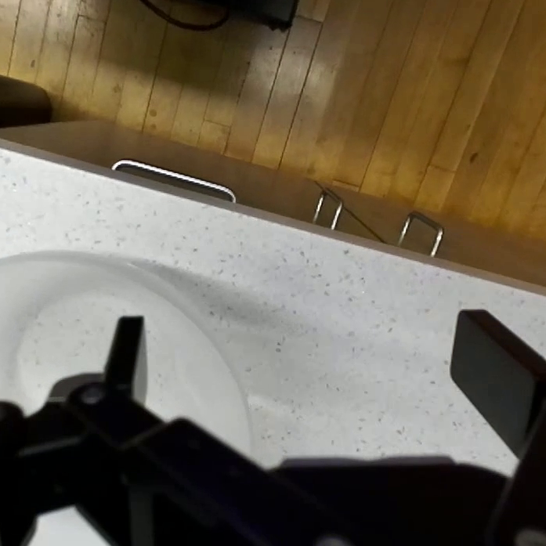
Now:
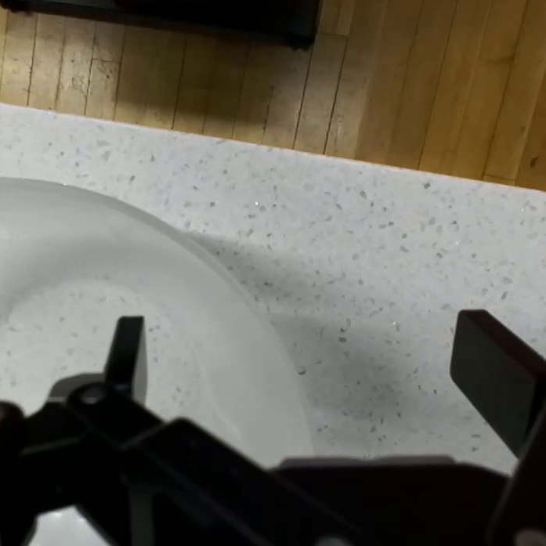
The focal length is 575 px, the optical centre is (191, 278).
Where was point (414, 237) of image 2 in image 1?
[334, 286]
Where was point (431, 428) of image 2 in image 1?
[332, 413]
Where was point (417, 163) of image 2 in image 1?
[371, 150]
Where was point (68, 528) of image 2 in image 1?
hidden
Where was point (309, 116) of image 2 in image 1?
[280, 94]
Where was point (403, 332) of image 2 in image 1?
[320, 348]
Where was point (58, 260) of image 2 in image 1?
[80, 283]
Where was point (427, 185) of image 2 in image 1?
[346, 251]
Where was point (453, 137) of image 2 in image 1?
[407, 128]
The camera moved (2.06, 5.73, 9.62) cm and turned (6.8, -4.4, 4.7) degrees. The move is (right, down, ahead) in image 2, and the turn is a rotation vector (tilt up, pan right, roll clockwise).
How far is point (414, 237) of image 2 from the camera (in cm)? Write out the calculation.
Match in image 1: (334, 286)
Lens distortion: small
With the camera's turn undone = (334, 286) rotated by (-6.8, 4.4, -4.7) degrees = (386, 342)
Shift in y = 342 - 237 = 105 px
Pixels from centre = 342 - 278 = 64 px
Depth = (focal length * move down - pixels from centre * move ahead) / shift = (575 * 5.73 - 64 * 9.62) / 105 = (3294.75 - 615.68) / 105 = 2679.07 / 105 = 25.5 cm
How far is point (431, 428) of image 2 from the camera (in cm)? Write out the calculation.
Match in image 1: (332, 413)
Lens distortion: small
With the camera's turn undone = (332, 413) rotated by (-6.8, 4.4, -4.7) degrees = (400, 477)
Shift in y = 477 - 428 = 49 px
Pixels from centre = 477 - 278 = 199 px
Depth = (focal length * move down - pixels from centre * move ahead) / shift = (575 * 5.73 - 199 * 9.62) / 49 = (3294.75 - 1914.38) / 49 = 1380.37 / 49 = 28.2 cm
